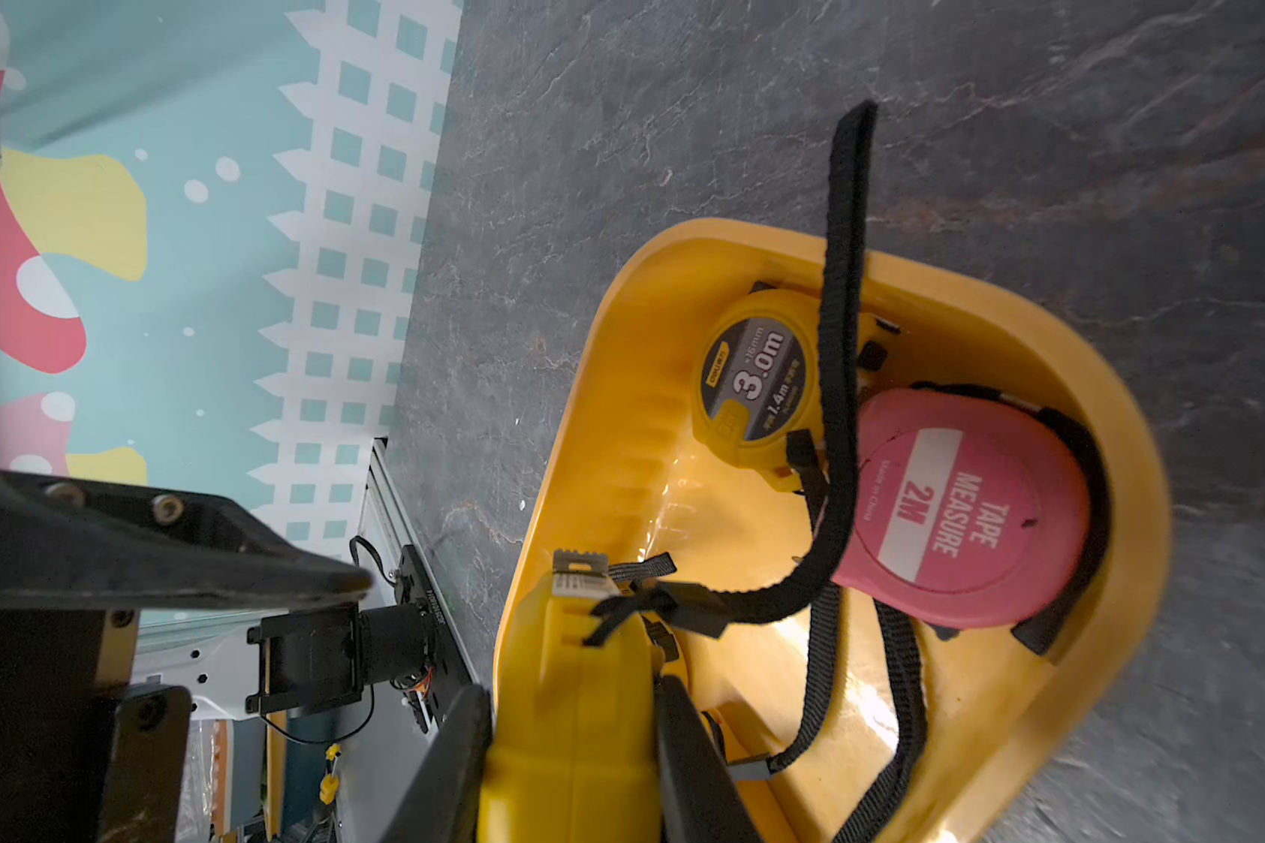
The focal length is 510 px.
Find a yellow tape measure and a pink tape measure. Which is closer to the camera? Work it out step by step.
Yellow tape measure: at (568, 749), depth ≈ 7.7 cm
Pink tape measure: at (962, 508), depth ≈ 13.4 cm
Compare the depths: 7.7 < 13.4
Answer: yellow tape measure
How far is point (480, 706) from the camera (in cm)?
8.6
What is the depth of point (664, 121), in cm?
26.9
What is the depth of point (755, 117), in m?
0.223
